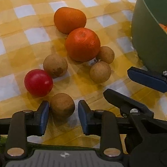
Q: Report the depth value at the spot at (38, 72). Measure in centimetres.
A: 16.5 cm
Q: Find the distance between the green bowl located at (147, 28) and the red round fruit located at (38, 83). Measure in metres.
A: 0.151 m
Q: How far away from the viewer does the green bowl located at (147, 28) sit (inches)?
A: 7.6 in
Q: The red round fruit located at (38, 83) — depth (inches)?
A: 6.4 in
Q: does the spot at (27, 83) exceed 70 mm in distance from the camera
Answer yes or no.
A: Yes
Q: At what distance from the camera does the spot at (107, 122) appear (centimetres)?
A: 9.6 cm
